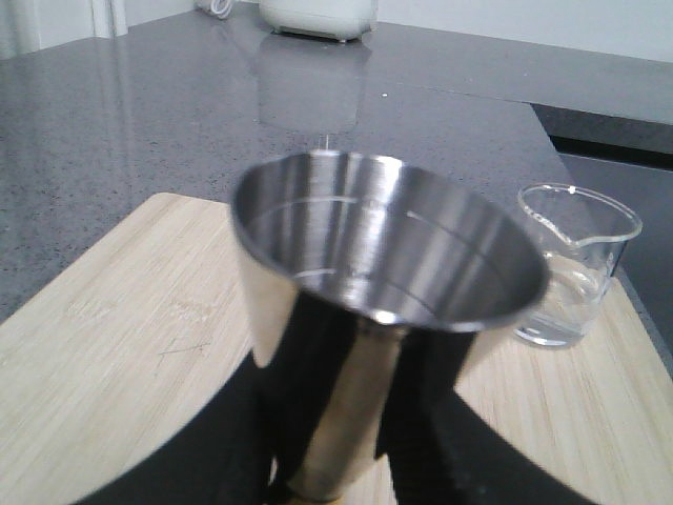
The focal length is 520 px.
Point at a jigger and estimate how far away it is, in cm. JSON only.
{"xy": [376, 265], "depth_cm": 11.3}
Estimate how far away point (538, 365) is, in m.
0.221
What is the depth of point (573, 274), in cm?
21.6
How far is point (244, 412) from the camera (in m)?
0.075
